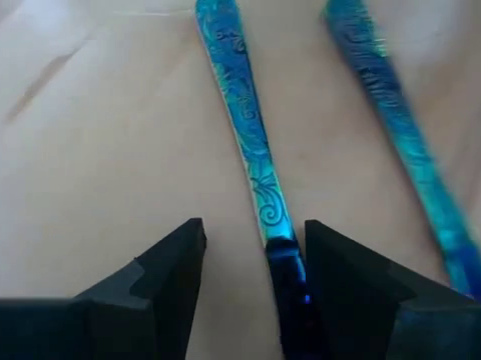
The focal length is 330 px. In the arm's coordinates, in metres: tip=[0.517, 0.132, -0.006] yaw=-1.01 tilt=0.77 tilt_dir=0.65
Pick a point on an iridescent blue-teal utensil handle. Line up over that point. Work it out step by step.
Iridescent blue-teal utensil handle: pixel (250, 171)
Going straight down, the gripper lands at: (254, 233)
Gap right in the picture ≈ -0.001 m
Gap up in the picture ≈ 0.019 m
Picture right, in the arm's axes = (cos(yaw), sin(yaw)) = (cos(-1.01), sin(-1.01)) = (0.532, -0.847)
Picture up, in the arm's axes = (-sin(yaw), cos(yaw)) = (0.847, 0.532)
Move = gap right * picture right + gap up * picture up = -0.001 * (0.532, -0.847) + 0.019 * (0.847, 0.532) = (0.016, 0.011) m
New position = tip + move = (0.517, 0.132) + (0.016, 0.011) = (0.533, 0.143) m
Distance to move = sqrt(0.016^2 + 0.011^2) = 0.019 m
Already lined up (within 0.02 m)? 0.019 < 0.02, so yes
